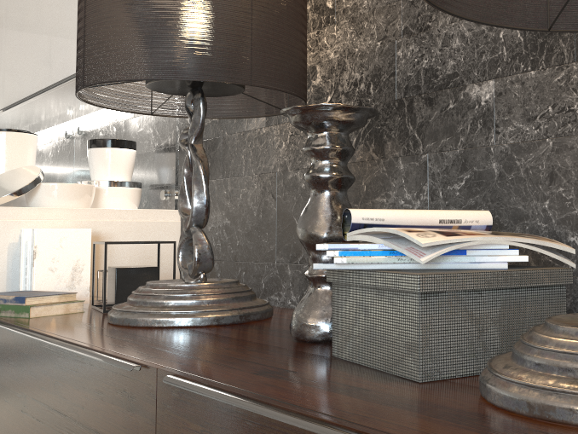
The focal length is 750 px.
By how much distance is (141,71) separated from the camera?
1.79 meters

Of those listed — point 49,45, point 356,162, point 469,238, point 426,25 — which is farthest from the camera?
point 49,45

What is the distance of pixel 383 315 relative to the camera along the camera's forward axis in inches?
46.9

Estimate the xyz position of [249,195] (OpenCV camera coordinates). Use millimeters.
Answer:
(-124, -70, 2484)

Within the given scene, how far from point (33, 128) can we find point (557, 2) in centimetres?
341

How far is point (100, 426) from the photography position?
1513mm

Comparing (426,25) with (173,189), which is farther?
(173,189)

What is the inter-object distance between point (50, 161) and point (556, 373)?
12.0ft

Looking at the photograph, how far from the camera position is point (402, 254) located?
4.01 feet

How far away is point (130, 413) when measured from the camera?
4.57 ft

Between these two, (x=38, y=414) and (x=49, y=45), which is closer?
(x=38, y=414)

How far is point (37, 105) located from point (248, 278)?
1503mm

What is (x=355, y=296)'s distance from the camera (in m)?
1.28

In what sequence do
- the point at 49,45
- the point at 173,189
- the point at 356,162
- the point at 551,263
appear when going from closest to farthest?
the point at 551,263 → the point at 356,162 → the point at 173,189 → the point at 49,45

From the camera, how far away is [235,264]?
2551 mm

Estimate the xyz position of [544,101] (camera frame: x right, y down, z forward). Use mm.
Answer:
(522, -238, 1475)

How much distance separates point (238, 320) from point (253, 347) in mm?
405

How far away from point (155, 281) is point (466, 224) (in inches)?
37.6

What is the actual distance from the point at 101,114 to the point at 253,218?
1.41 metres

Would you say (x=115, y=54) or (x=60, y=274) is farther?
(x=60, y=274)

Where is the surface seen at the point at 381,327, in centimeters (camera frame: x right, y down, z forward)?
(15, 18, 120)

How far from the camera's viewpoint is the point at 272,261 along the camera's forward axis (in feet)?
7.74

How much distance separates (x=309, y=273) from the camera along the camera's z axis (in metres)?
1.58
